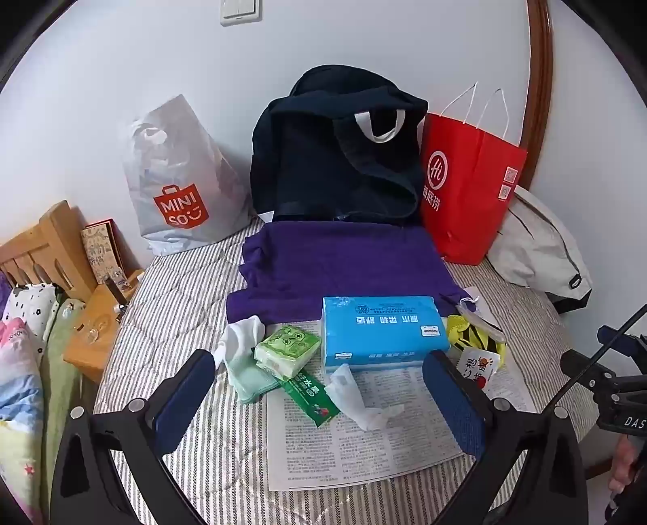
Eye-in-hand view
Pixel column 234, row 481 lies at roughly 0.193 m from the camera.
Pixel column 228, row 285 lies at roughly 0.411 m from the camera.
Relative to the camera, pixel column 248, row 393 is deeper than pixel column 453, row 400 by 0.182 m.
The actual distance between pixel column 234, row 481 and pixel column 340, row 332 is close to 0.217 m.
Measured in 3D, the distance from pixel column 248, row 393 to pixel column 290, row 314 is 0.129 m.
